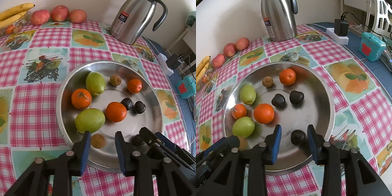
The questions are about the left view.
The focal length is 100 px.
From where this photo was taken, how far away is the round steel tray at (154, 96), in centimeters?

About 23.6cm from the camera.

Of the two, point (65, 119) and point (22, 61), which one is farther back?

Farther: point (22, 61)

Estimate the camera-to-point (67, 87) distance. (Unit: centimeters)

About 18.0cm.

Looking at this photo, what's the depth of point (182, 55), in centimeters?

Close to 29.6cm.

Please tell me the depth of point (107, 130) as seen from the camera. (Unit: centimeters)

It's about 19.1cm away.

